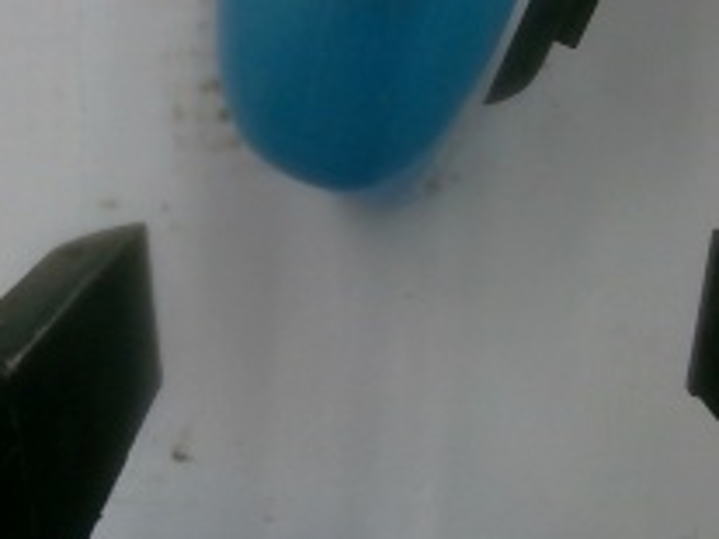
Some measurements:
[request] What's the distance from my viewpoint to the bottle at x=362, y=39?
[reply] 11.8 cm
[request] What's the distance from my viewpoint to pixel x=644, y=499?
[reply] 28.4 cm
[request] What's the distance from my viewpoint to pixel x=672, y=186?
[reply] 27.6 cm
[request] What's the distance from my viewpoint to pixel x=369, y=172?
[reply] 14.1 cm
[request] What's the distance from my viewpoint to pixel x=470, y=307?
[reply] 28.5 cm
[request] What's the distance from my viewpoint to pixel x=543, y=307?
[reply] 28.3 cm
